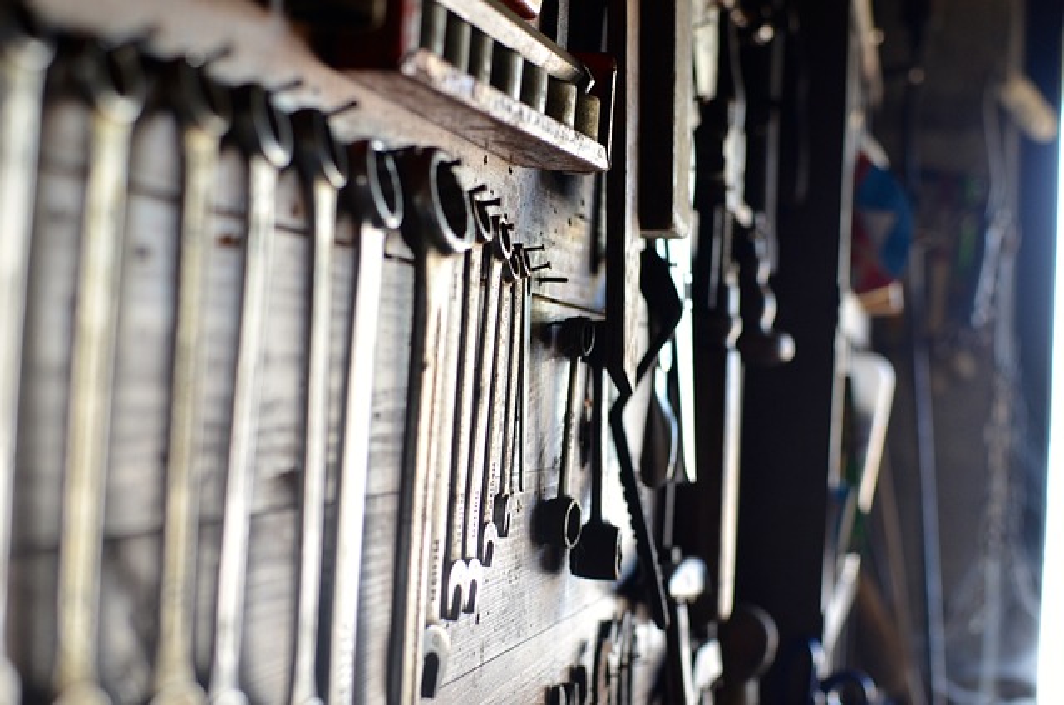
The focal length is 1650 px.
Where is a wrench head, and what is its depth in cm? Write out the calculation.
Position in the image: (434, 660)
Edge pixels: (429, 697), (438, 626)
Size in pixels = sqrt((438 - 429)^2 + (697 - 626)^2) = 72 px
Actual size ≈ 3.3 cm
Distance = focal length * actual size / size in pixels = 1650 * 3.3 / 72 = 75.6 cm
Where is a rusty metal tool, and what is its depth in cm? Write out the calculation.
Position in the image: (464, 418)
Edge pixels: (454, 617), (481, 188)
Size in pixels = sqrt((481 - 454)^2 + (617 - 188)^2) = 430 px
Actual size ≈ 20.4 cm
Distance = focal length * actual size / size in pixels = 1650 * 20.4 / 430 = 78.3 cm
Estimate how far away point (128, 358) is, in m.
0.593
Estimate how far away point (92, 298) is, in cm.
57.1
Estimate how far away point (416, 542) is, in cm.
73.4
